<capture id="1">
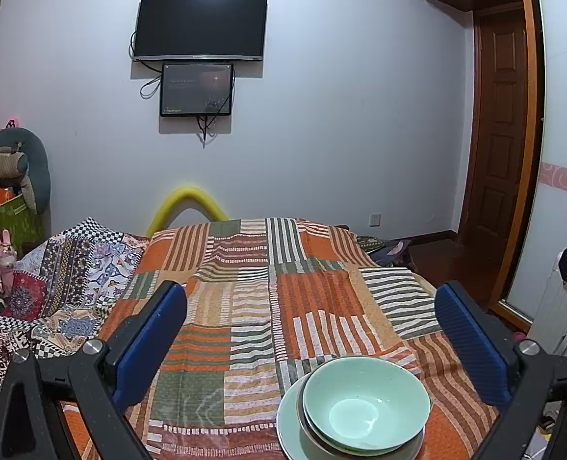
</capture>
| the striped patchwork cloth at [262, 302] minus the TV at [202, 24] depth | -27.7 in |
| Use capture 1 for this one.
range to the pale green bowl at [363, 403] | 13.2 in |
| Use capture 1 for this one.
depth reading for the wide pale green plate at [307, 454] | 11.4 in |
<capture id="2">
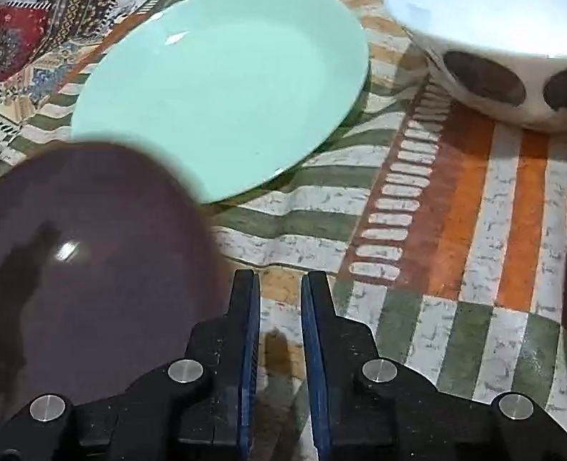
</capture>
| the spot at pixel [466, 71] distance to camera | 5.8 in |
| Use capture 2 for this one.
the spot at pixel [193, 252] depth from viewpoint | 5.8 in |
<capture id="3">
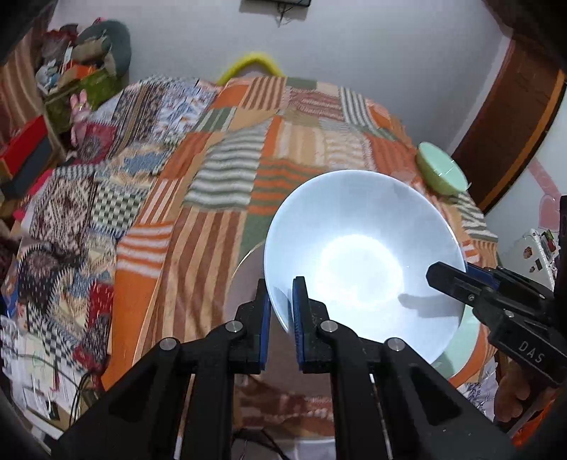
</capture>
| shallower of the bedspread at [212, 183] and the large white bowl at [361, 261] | the large white bowl |
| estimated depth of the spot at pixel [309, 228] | 5.9 in |
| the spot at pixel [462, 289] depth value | 3.8 in |
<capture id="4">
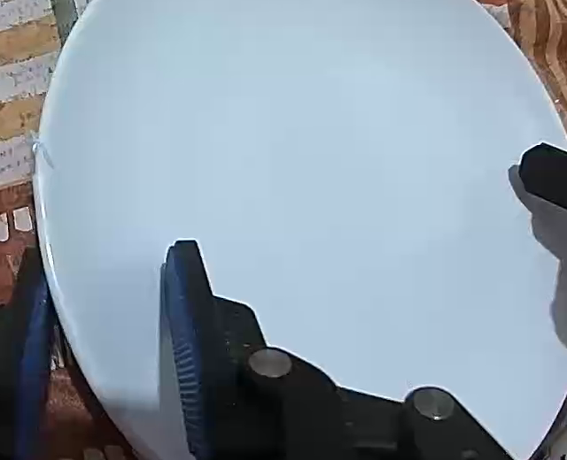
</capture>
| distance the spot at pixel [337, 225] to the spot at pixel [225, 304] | 2.6 in |
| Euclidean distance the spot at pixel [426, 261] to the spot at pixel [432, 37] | 3.3 in |
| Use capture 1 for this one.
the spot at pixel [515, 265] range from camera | 48.0 in |
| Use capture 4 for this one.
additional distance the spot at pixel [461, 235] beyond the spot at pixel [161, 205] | 2.1 in |
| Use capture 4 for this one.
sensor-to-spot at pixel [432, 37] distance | 7.7 in |
